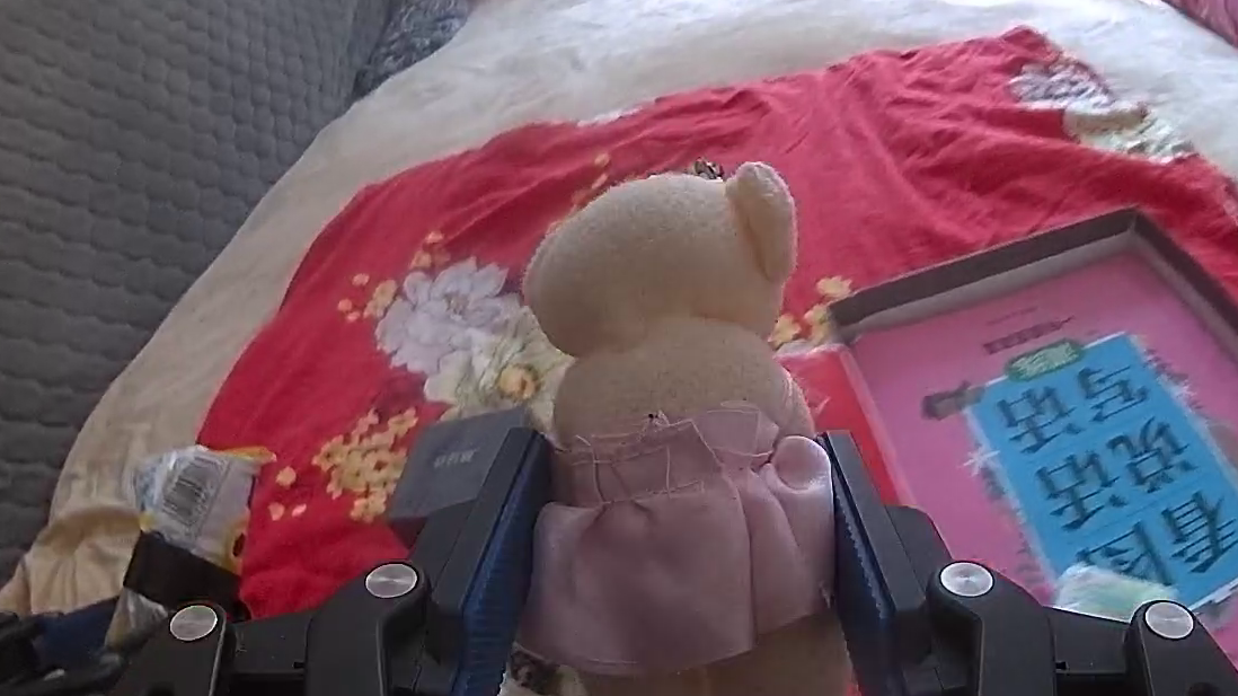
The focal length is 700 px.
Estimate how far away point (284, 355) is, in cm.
56.0
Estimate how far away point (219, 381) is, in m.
0.569
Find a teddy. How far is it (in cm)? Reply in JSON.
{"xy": [684, 529], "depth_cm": 9.1}
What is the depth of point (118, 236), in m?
0.692
